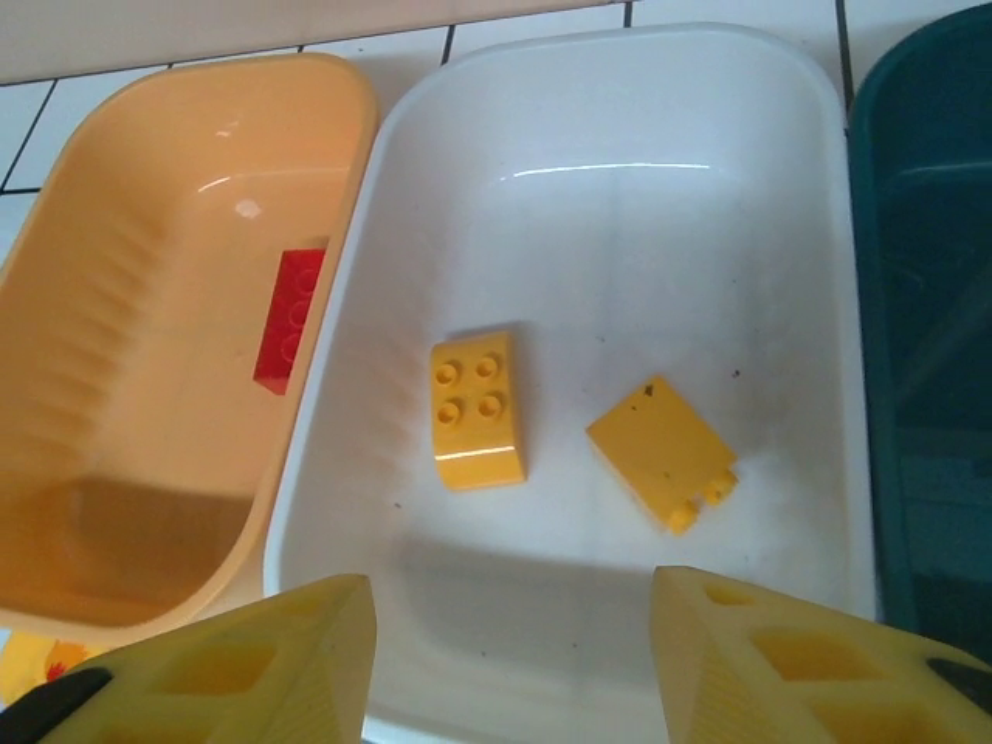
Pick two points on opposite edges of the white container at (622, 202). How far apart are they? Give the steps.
Real size: about 16.4 cm
Edges: (302, 407), (862, 372)
Size in pixels = sqrt((862 - 302)^2 + (407 - 372)^2) = 561 px
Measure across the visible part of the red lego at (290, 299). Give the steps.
Real size: about 6.5 cm
Edges: (266, 386), (305, 249)
Size in pixels = sqrt((305 - 266)^2 + (386 - 249)^2) = 142 px
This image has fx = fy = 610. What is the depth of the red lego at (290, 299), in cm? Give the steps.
Distance from the camera = focal length * real size / size in pixels = 610 * 6.5 / 142 = 27.9 cm
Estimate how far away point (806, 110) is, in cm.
20.2
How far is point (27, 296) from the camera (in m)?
0.267
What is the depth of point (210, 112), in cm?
29.7
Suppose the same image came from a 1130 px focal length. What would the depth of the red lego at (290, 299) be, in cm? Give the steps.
Distance from the camera = focal length * real size / size in pixels = 1130 * 6.5 / 142 = 51.7 cm
